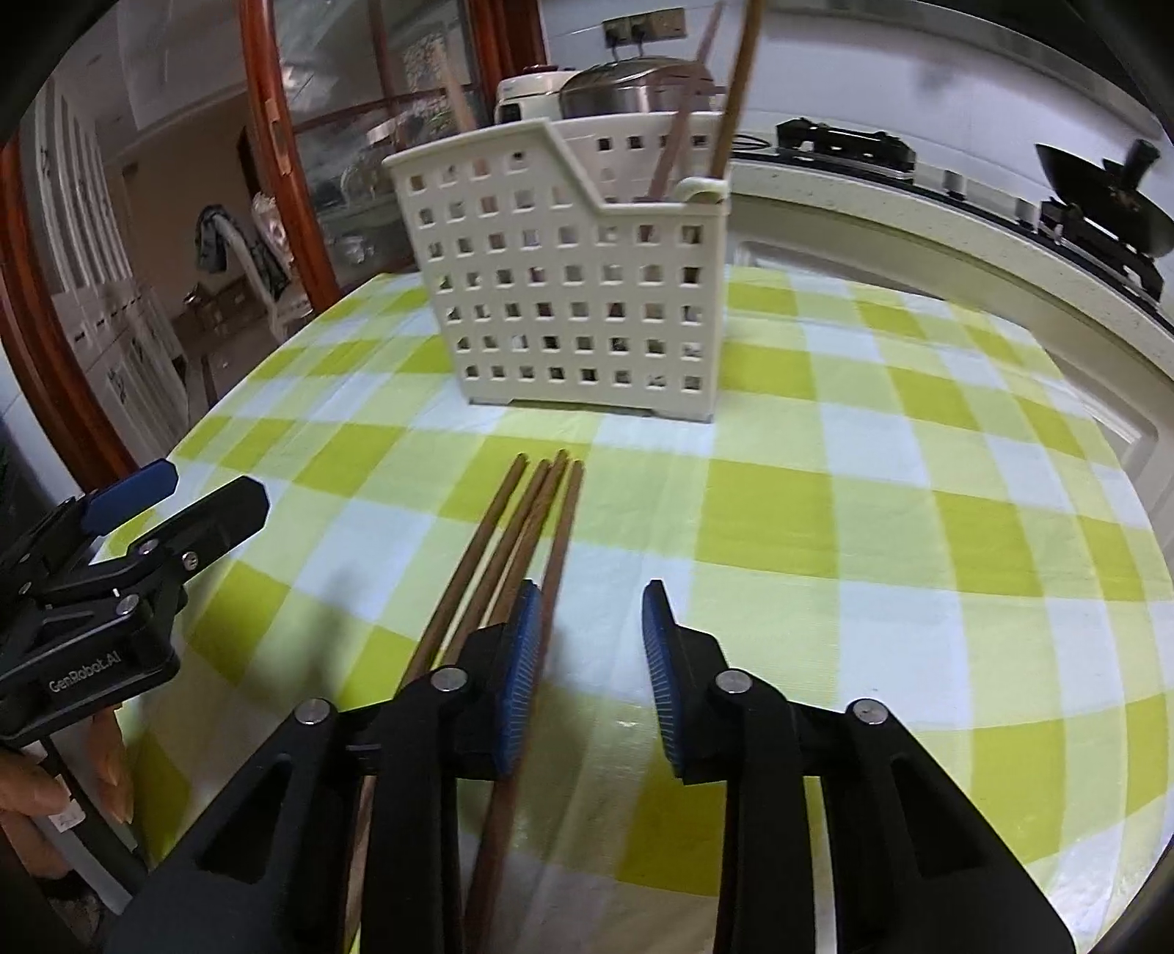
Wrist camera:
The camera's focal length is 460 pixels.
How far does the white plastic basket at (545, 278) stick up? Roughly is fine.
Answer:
14 cm
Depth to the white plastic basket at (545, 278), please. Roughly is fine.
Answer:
19 cm
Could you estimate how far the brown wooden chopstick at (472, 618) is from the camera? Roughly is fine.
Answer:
16 cm
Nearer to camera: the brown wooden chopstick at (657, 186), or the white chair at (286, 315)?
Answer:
the brown wooden chopstick
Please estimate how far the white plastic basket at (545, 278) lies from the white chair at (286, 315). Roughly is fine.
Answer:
221 cm
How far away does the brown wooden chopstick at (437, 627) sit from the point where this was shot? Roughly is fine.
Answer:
16 cm
